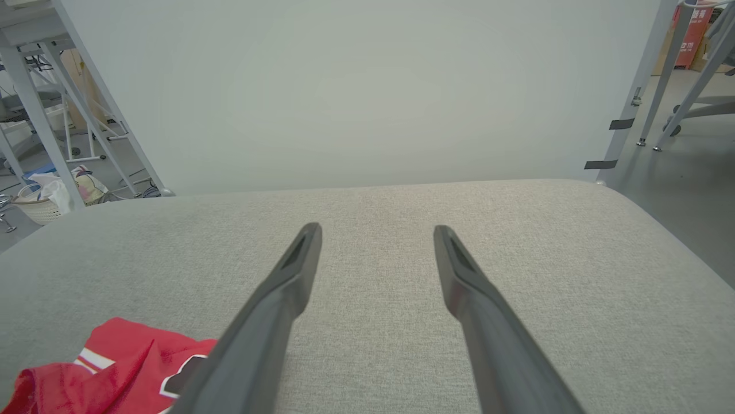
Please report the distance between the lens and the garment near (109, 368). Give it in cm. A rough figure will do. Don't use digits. Twenty-one centimetres
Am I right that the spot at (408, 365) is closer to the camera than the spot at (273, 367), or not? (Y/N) N
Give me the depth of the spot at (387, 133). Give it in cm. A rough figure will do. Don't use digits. Sixty-four centimetres
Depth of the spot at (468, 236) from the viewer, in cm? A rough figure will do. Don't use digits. Thirty-five centimetres
